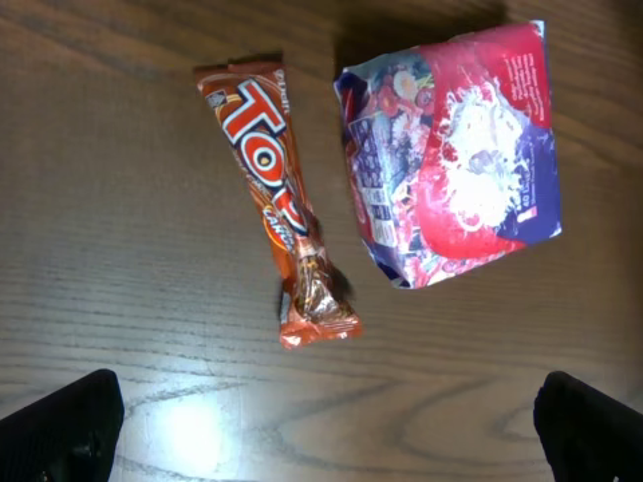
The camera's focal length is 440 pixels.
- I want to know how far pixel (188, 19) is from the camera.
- Approx. 24.2 centimetres.
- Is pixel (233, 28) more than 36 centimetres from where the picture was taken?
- No.
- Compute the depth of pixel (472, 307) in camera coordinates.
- Approx. 33.0 centimetres.
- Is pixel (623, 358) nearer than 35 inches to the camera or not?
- Yes.
